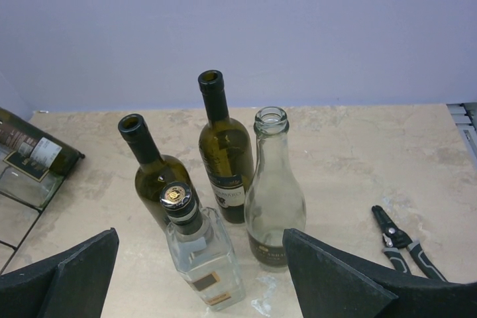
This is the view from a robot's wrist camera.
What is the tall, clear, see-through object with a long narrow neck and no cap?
A glass bottle
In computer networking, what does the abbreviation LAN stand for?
Local area network
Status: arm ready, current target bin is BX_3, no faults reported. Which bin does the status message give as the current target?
The current target bin is BX_3.
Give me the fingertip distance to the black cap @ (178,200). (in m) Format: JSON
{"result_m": 0.104}
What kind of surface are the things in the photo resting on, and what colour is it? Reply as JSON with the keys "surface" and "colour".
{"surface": "table", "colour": "beige"}
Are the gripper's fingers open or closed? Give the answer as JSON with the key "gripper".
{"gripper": "open"}
